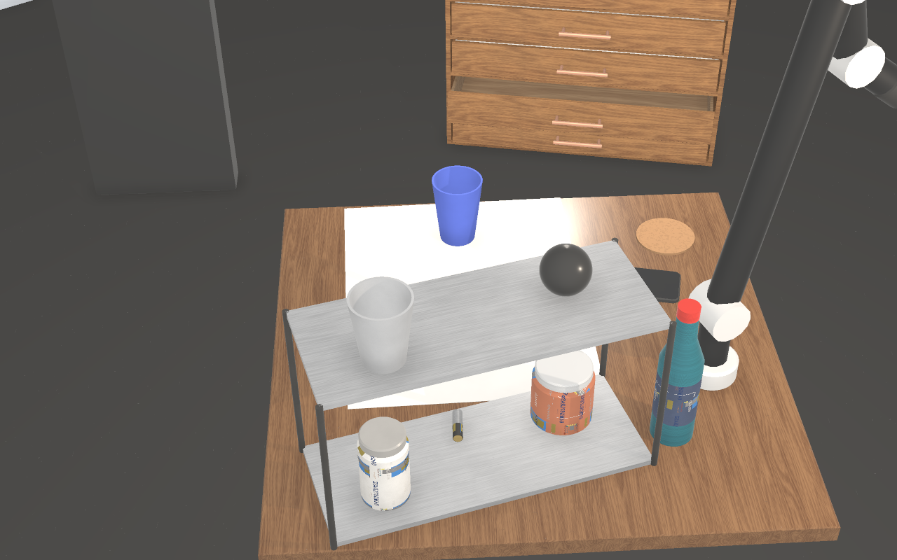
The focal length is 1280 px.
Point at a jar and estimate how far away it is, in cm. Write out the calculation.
Pixel: (563, 393)
Edges: (531, 391), (594, 393)
Apparent span = √((594 − 531)² + (393 − 391)²) = 63 px
Physical span ≈ 8.4 cm
Distance = focal length × physical span ÷ apparent span = 1280 × 8.4 ÷ 63 = 170.7 cm
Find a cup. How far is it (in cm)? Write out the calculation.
Pixel: (457, 203)
Edges: (457, 166), (457, 246)
Apparent span = 246 − 166 = 80 px
Physical span ≈ 13.1 cm
Distance = focal length × physical span ÷ apparent span = 1280 × 13.1 ÷ 80 = 209.6 cm
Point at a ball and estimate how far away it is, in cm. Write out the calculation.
Pixel: (565, 269)
Edges: (539, 270), (592, 270)
Apparent span = 592 − 539 = 53 px
Physical span ≈ 6.6 cm
Distance = focal length × physical span ÷ apparent span = 1280 × 6.6 ÷ 53 = 159.4 cm
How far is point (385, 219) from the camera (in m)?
2.17
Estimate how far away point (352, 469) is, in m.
1.73
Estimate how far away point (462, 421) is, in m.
1.78
